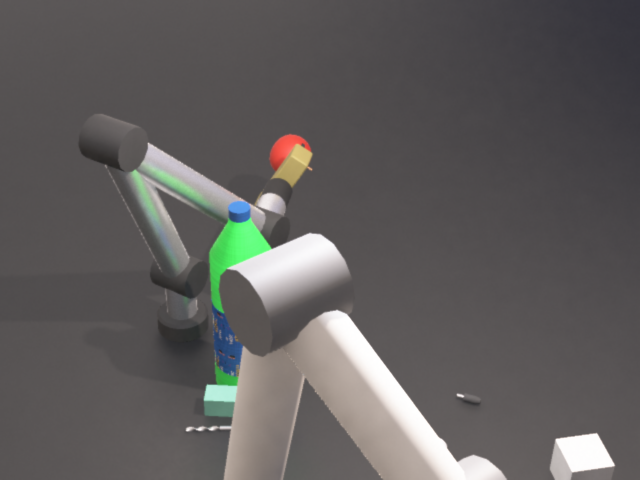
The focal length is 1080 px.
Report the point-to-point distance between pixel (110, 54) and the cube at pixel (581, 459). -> about 1.57 m
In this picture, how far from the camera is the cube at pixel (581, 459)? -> about 1.44 m
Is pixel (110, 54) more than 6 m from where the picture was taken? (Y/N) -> N
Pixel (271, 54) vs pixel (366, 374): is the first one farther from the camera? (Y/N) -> Y
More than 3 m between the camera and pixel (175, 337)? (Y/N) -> N
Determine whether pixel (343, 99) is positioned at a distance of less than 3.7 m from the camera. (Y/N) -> Y
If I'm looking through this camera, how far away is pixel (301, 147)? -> about 1.79 m
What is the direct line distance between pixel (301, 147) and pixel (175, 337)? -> about 0.38 m
